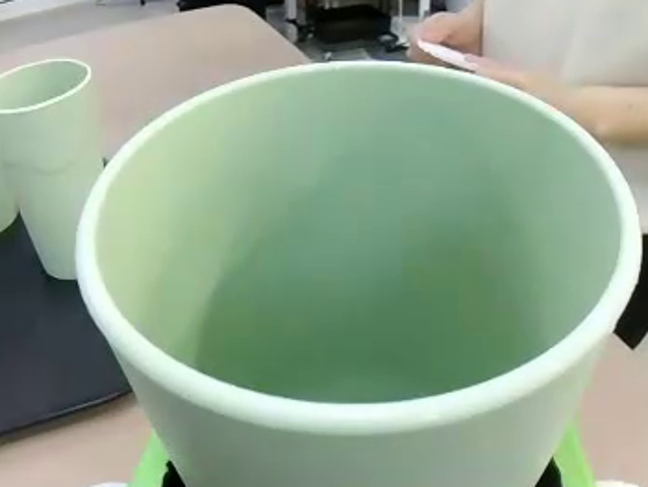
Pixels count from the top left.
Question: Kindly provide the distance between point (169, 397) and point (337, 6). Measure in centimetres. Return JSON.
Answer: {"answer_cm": 329.4}

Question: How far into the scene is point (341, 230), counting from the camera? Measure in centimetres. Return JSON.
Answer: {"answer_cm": 13.6}

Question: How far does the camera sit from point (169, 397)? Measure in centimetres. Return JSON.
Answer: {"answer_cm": 7.2}

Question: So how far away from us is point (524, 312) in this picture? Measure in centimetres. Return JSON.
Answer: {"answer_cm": 12.0}

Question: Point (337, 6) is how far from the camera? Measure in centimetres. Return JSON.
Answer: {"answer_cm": 314.7}

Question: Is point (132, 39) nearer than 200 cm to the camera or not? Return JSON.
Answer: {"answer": true}

